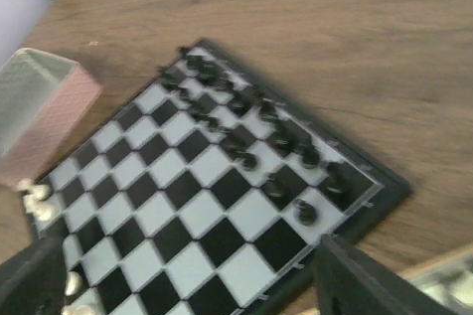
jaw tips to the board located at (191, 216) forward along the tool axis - 18.8 centimetres
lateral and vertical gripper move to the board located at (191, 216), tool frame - 0.2 centimetres to the right, then 13.7 centimetres down
